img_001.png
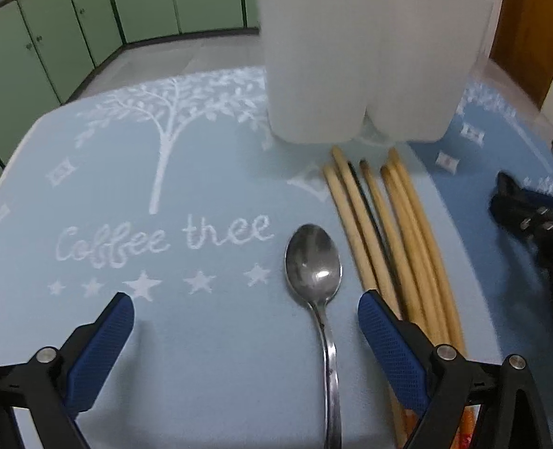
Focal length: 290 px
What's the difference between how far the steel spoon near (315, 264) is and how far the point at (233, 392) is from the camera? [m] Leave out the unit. 0.025
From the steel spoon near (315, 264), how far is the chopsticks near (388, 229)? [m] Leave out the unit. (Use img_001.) 0.047
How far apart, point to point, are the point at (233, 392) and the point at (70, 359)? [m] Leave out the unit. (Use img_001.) 0.067
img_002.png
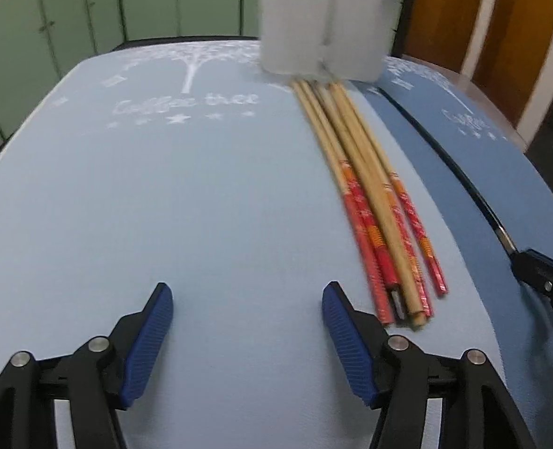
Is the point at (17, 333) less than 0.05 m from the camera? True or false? false
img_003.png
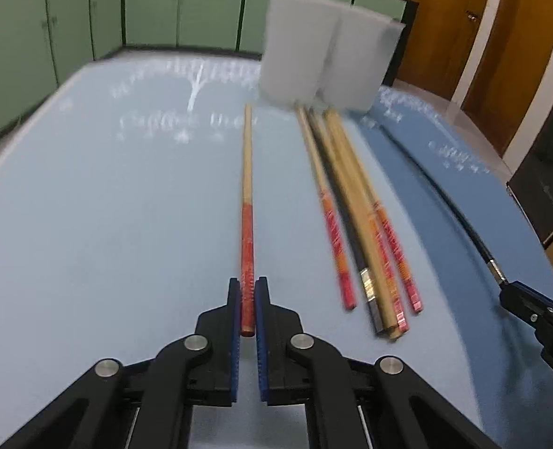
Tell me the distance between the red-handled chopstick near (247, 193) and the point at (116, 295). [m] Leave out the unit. 0.104
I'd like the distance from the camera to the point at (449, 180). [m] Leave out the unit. 0.271
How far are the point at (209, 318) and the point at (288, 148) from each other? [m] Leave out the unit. 0.182
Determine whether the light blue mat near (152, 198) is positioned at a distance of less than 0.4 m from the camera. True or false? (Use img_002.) true
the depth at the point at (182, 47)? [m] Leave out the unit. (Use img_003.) 1.800
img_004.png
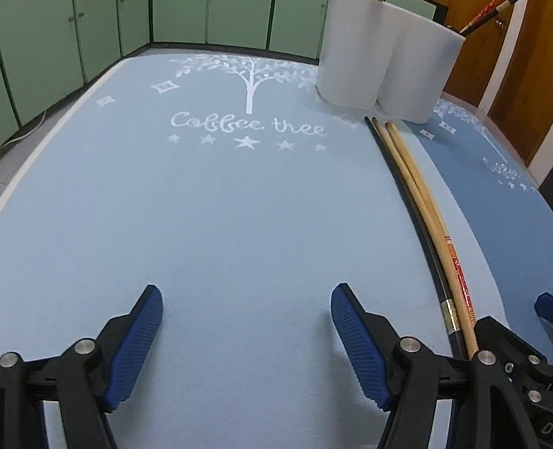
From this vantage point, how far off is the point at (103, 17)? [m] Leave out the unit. 1.140
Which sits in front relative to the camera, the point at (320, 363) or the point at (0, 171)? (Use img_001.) point at (320, 363)
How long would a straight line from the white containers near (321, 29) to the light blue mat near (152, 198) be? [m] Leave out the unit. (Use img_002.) 0.237
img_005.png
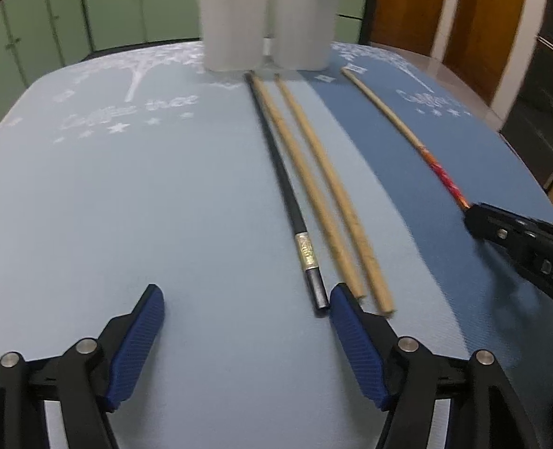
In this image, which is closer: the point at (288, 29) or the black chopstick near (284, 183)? black chopstick near (284, 183)
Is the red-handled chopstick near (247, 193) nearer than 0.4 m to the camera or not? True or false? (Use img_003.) true
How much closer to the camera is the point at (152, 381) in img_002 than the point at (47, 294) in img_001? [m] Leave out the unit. 0.024
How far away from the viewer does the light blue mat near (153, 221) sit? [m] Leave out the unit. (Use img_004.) 0.152
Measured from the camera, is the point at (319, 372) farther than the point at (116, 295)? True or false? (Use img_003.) false
